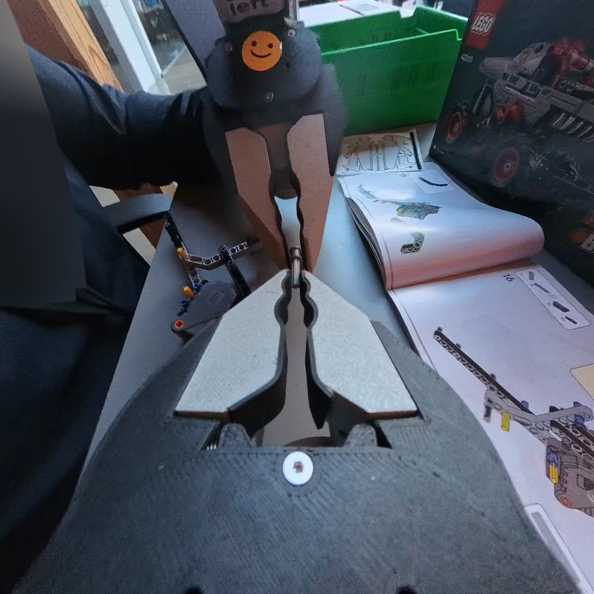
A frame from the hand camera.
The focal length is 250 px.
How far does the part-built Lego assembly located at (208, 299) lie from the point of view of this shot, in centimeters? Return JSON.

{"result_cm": 19.0}

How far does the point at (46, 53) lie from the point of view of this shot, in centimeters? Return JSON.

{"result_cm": 68.8}

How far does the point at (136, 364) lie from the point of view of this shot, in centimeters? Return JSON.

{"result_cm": 19.9}

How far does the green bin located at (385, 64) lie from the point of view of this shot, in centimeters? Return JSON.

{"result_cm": 32.1}

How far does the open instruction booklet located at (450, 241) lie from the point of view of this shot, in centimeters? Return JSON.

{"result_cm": 20.4}

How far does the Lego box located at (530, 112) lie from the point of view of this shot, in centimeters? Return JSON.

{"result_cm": 20.5}

